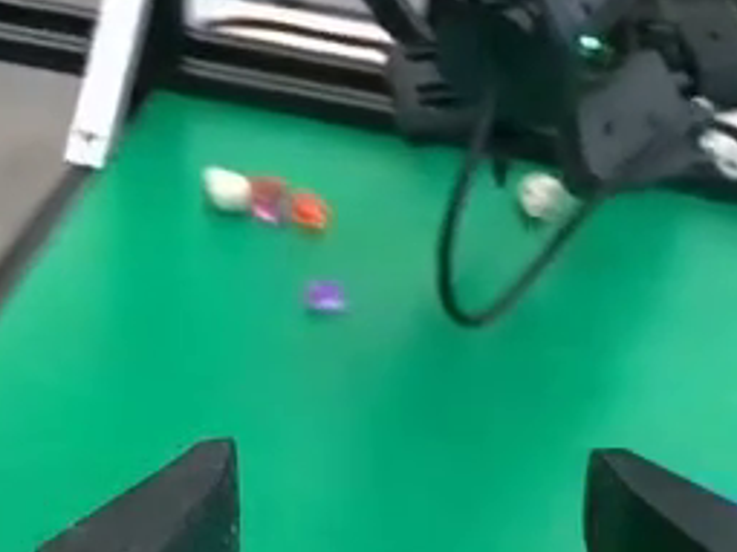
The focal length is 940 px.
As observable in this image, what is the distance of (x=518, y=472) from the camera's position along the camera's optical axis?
430 millimetres

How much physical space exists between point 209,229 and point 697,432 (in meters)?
0.284

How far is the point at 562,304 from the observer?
0.533 m

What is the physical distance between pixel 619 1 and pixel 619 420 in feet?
0.661

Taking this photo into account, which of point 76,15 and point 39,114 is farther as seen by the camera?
point 39,114

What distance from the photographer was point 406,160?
0.636 meters

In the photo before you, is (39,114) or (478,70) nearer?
(478,70)

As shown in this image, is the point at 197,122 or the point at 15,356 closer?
the point at 15,356

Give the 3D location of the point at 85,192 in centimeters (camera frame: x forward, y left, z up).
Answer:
(55.4, 16.8, 4.9)

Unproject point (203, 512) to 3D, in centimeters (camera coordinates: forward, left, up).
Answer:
(8.9, 1.6, -2.3)

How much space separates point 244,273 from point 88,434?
139mm

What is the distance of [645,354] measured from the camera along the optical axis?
50.9cm

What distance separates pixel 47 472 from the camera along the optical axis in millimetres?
390

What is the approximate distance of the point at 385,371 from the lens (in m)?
0.469

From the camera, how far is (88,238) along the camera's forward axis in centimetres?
51.9

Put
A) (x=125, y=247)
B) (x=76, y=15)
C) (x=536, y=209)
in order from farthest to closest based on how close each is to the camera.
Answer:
(x=76, y=15)
(x=536, y=209)
(x=125, y=247)

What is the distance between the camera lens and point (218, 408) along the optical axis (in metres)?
0.433

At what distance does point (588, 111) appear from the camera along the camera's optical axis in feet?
1.264

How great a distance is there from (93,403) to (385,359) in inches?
5.72

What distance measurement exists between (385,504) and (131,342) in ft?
0.497

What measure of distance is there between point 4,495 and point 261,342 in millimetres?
147

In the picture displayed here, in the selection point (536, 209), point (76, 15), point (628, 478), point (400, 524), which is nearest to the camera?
point (628, 478)

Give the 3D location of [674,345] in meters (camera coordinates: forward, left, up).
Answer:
(0.519, -0.167, -0.038)
